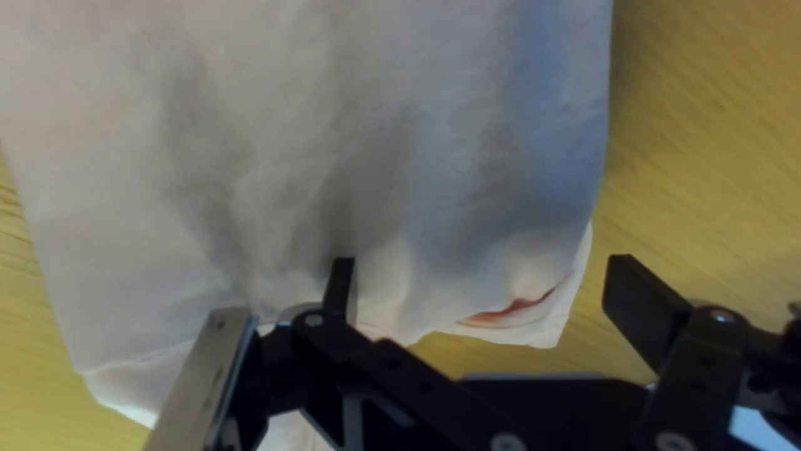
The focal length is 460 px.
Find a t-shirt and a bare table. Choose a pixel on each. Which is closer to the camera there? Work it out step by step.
T-shirt: at (281, 157), depth ≈ 15.6 cm
Bare table: at (707, 157), depth ≈ 20.6 cm
Comparison: 15.6 < 20.6
Closer: t-shirt
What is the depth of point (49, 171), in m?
0.14
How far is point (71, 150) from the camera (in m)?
0.14
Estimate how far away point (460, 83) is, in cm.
15.2
